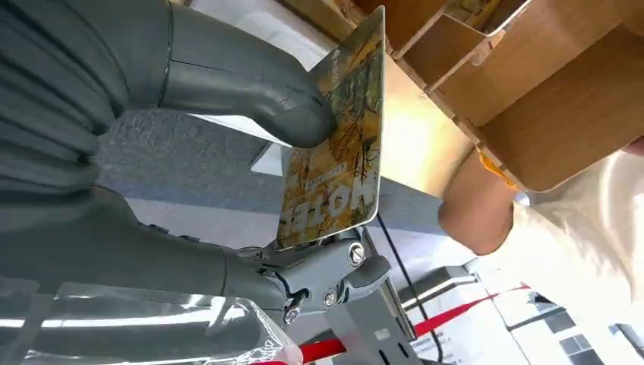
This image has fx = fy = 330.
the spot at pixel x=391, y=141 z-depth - 0.359 metres
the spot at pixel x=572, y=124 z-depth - 0.196 metres
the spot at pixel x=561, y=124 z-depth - 0.201 metres
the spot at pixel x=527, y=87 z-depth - 0.220 metres
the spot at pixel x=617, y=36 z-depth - 0.191 metres
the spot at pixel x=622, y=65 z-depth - 0.183 metres
